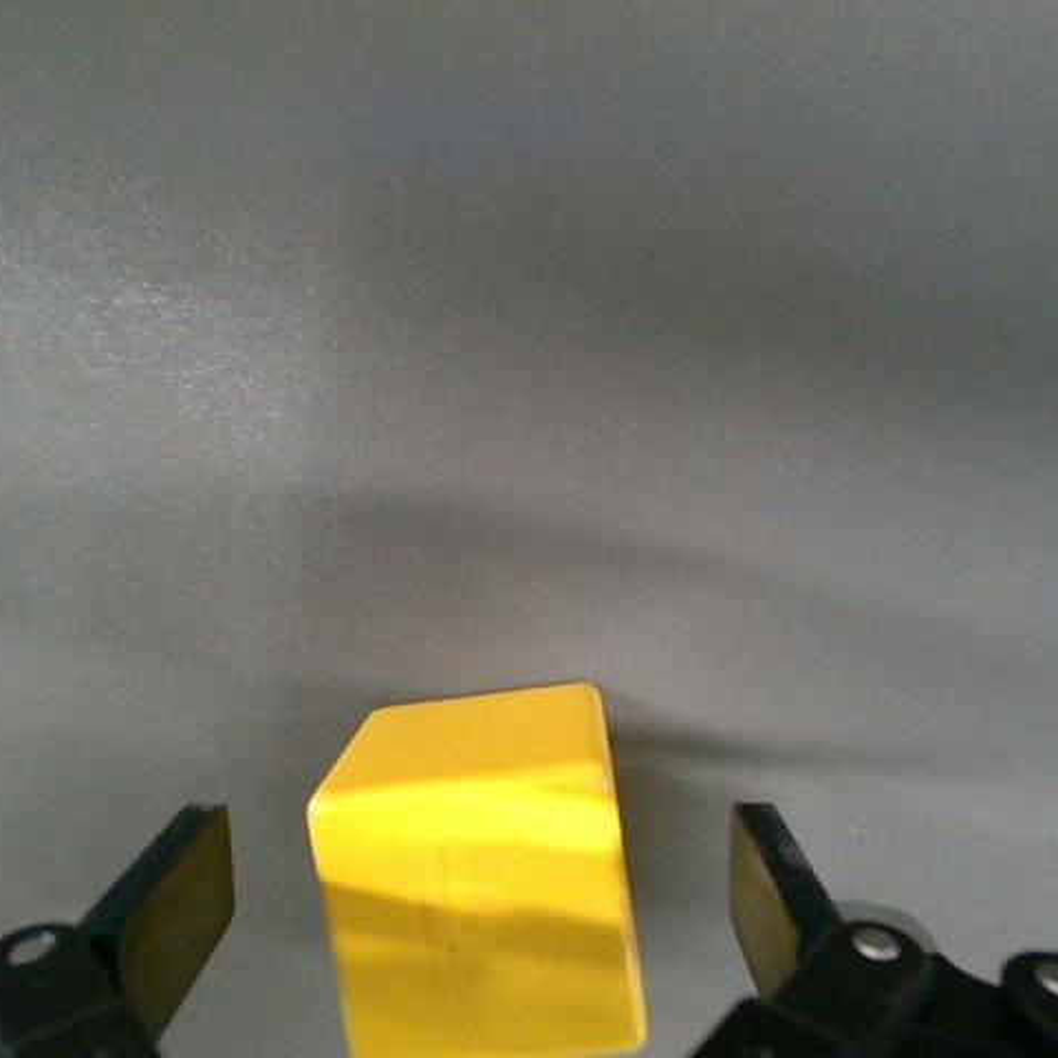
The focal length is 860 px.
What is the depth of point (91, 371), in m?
0.177
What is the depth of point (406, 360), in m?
0.175
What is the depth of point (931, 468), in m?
0.174
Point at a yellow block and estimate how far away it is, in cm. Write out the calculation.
Position in the image: (461, 821)
Edges: (328, 903), (623, 863)
Size in pixels = √((623 − 328)² + (903 − 863)²) = 298 px
True size ≈ 4.5 cm
Distance from the camera = focal length × true size ÷ size in pixels = 860 × 4.5 ÷ 298 = 13.0 cm
